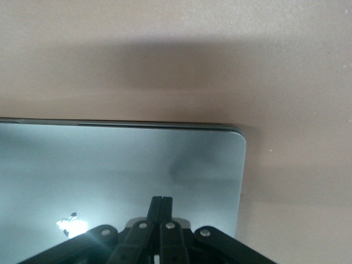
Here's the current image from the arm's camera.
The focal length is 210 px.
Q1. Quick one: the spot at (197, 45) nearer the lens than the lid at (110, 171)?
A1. Yes.

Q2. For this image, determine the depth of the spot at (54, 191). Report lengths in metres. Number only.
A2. 0.192

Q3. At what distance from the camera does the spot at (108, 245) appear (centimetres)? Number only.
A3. 10.4

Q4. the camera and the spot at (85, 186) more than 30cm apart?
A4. No.

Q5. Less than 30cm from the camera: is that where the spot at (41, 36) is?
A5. Yes.

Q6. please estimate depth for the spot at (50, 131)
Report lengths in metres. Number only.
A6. 0.168

